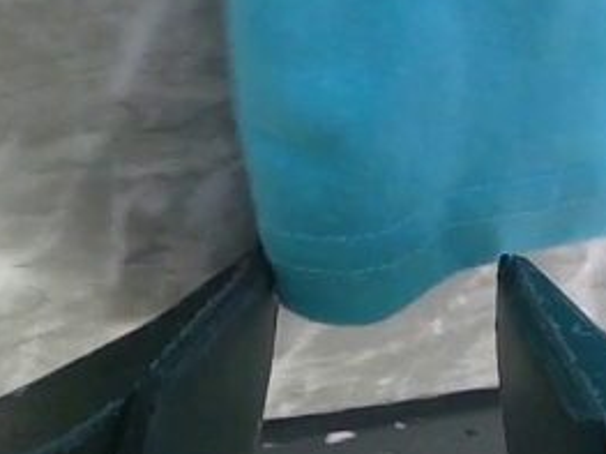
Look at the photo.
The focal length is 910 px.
Prompt: What depth would a depth sensor at the camera report for pixel (x=203, y=365)? Tell me briefly.
Response: Looks like 4.2 inches.

Prompt: how far is it pixel (x=355, y=203) to pixel (x=28, y=300)
Answer in a sentence.
Response: My estimate is 2.1 inches.

Prompt: Give me the range from the camera to pixel (x=28, y=300). Answer in a sentence.
Response: The depth is 5.7 inches.

Prompt: How far does the camera sit from pixel (x=355, y=203)? Answer in a sentence.
Response: That's 5.3 inches.

Prompt: Estimate the distance between the camera and pixel (x=104, y=418). Tell me briefly.
Response: Around 3.3 inches.

